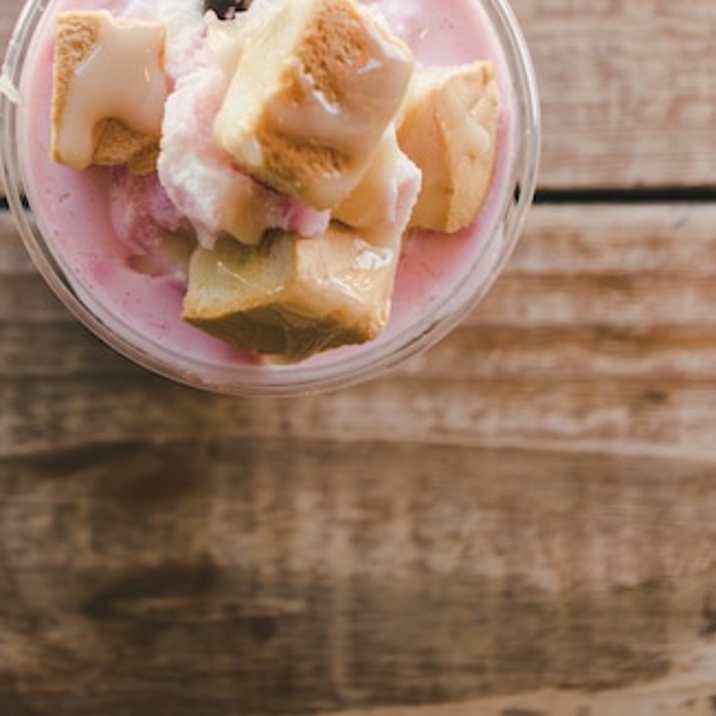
**Is the toasted marshmallow at (312,97) more than 1cm in width?**
yes

**hey which is further back, the pink drink or the toasted marshmallow at (312,97)**
the pink drink

